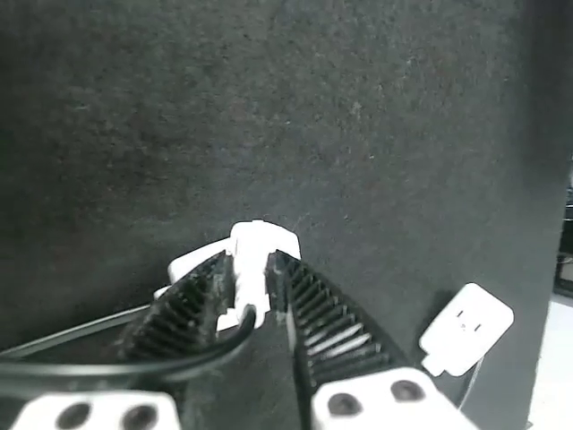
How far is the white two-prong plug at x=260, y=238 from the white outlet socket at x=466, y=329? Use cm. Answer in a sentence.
The real-world distance between the white two-prong plug at x=260, y=238 and the white outlet socket at x=466, y=329 is approximately 16.1 centimeters.

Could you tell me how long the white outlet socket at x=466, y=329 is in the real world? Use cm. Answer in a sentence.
The span of the white outlet socket at x=466, y=329 along its longest direction is 5.8 centimeters.

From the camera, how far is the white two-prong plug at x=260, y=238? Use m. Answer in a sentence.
From the viewpoint of this photo, the white two-prong plug at x=260, y=238 is 0.136 meters away.

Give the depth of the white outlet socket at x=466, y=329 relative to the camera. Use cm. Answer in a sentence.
The white outlet socket at x=466, y=329 sits 23.4 centimeters from the camera.

